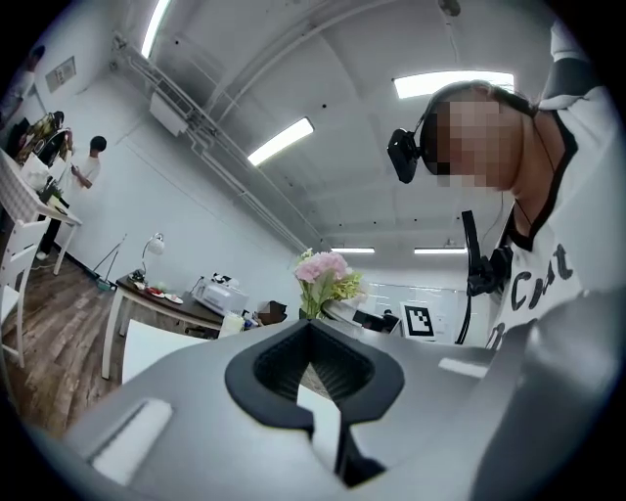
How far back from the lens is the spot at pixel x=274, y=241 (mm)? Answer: Around 3866 millimeters.
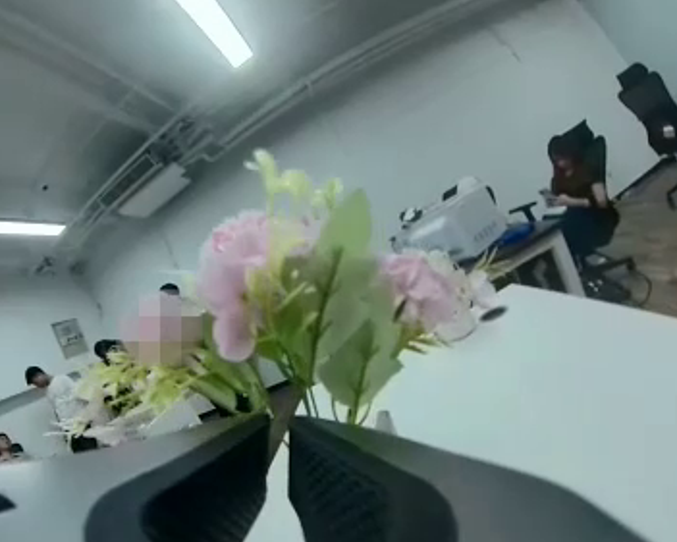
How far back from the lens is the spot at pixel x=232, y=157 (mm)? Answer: Around 3157 millimeters.
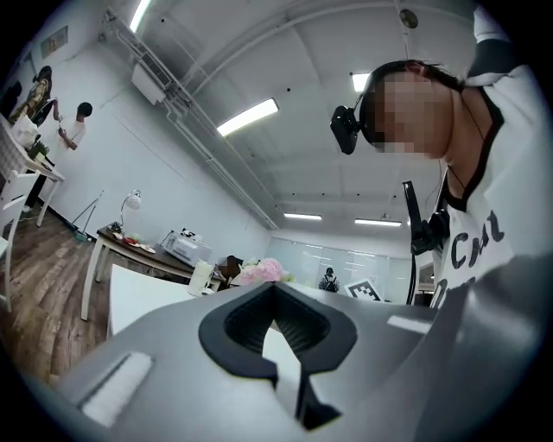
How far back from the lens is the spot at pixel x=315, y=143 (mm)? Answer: Around 2470 millimeters.
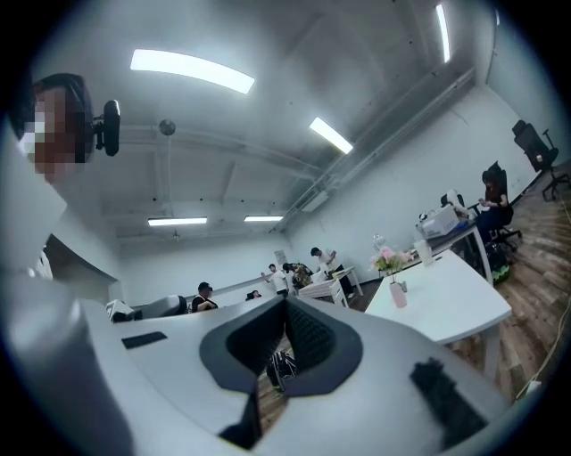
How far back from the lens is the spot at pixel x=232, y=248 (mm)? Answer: Around 3918 millimeters.
